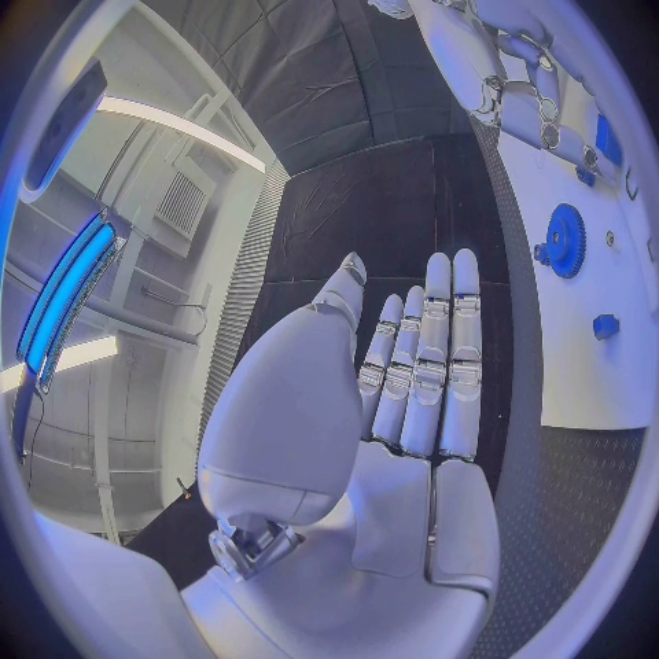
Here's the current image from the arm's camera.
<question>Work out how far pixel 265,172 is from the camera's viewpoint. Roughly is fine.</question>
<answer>1.62 meters.</answer>
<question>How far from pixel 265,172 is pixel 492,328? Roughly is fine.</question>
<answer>2.16 meters.</answer>
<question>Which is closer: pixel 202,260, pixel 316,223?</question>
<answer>Pixel 316,223.</answer>
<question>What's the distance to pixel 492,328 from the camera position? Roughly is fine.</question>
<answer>0.54 meters.</answer>
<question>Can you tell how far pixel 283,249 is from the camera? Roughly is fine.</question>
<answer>1.12 meters.</answer>
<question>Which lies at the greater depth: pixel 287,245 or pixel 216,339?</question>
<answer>Pixel 216,339.</answer>
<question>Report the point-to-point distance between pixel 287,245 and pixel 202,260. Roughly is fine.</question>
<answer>1.41 meters.</answer>
